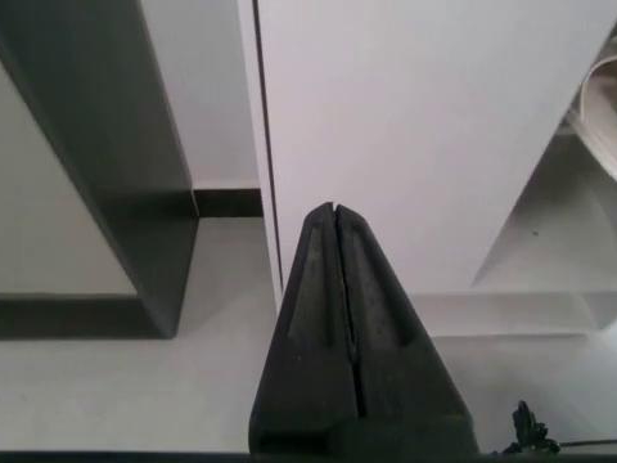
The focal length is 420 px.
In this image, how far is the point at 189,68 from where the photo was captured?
0.490 metres

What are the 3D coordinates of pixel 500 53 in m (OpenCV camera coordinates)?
(0.115, -0.106, 0.254)

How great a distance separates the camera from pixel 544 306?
1.741ft

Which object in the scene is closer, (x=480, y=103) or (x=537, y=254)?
(x=480, y=103)

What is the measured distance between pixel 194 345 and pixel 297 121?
0.354 meters

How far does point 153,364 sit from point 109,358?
0.058 metres

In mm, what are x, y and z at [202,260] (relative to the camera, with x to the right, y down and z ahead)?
(-155, 43, 612)

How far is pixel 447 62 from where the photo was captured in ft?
0.842

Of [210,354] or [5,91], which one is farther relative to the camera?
[210,354]

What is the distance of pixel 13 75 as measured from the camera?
0.840 ft

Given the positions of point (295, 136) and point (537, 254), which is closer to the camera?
point (295, 136)

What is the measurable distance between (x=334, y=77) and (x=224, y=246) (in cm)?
41.1

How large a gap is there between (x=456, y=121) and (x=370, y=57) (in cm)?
7.9

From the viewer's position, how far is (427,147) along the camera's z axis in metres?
0.306

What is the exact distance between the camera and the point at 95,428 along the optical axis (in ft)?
1.526

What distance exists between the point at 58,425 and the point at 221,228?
32.8cm

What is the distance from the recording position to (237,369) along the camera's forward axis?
0.508 metres

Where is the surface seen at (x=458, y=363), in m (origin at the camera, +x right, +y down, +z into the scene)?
(0.185, 0.163, 0.519)

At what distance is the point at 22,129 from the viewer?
11.19 inches

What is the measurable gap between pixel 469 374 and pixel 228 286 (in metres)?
0.332

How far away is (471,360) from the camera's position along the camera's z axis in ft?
1.706
